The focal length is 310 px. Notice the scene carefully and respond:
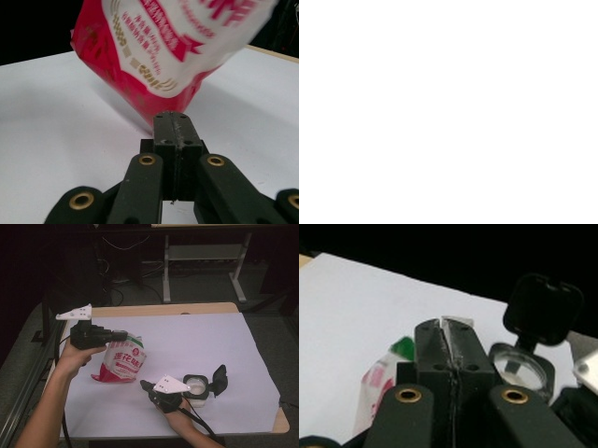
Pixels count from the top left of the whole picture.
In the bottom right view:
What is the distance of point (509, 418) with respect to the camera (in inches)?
2.62

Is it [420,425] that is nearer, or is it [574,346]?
[420,425]

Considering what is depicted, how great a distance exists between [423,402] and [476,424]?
0.021 meters

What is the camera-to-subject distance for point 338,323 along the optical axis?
18.16 inches

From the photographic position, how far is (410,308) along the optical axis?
0.536 metres

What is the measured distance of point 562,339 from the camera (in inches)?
14.70

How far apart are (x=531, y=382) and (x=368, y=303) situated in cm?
30.3

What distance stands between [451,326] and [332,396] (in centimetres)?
28.2

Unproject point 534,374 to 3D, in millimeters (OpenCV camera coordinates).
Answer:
(92, 41, 353)

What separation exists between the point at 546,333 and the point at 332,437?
0.863 ft

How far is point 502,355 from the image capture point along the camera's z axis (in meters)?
0.359

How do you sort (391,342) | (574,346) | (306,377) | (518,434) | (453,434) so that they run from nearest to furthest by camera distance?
(518,434)
(453,434)
(306,377)
(391,342)
(574,346)

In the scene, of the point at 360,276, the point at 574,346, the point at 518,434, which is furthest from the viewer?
the point at 574,346

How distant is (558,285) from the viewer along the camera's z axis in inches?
13.96

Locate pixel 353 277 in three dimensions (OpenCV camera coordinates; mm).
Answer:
(-182, -111, 573)

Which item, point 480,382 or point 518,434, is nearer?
point 518,434

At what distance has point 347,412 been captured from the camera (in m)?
0.344

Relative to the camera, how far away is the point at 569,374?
493mm

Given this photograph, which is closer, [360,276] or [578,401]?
[578,401]

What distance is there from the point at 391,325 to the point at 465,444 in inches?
16.39

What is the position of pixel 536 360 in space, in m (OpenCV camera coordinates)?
(0.097, 0.028, 0.362)

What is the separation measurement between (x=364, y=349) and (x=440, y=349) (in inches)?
13.92

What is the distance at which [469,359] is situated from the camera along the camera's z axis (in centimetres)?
9.0
